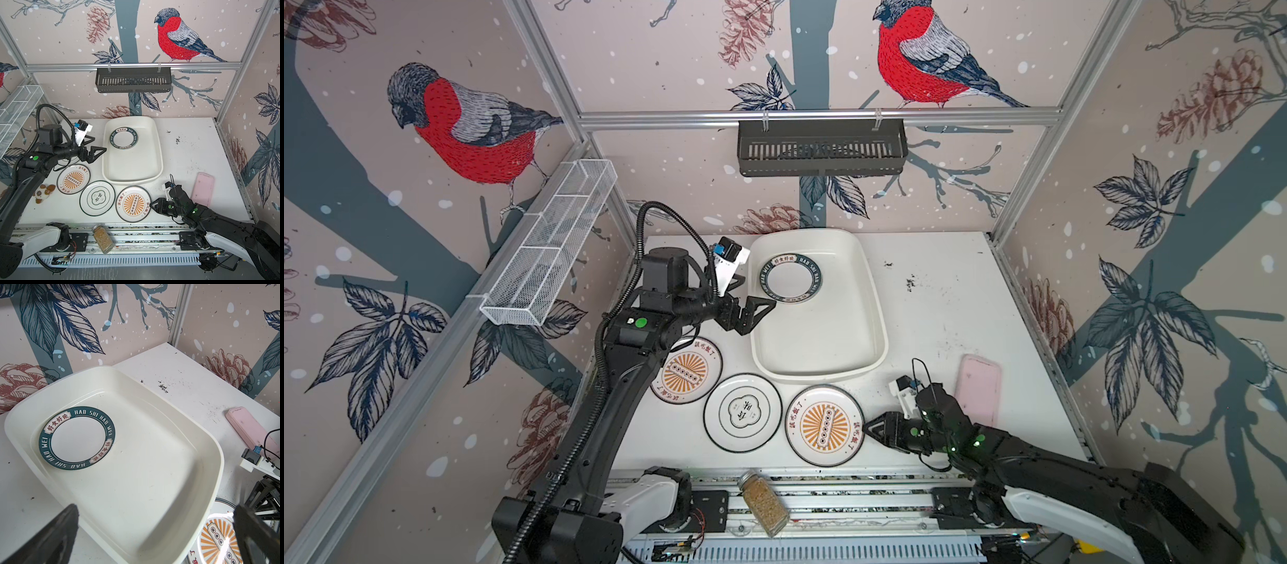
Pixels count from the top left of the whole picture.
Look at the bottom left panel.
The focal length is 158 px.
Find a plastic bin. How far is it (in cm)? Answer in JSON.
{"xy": [150, 477], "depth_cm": 40.9}
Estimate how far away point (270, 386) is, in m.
0.681
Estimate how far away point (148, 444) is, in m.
0.464
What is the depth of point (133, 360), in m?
0.702
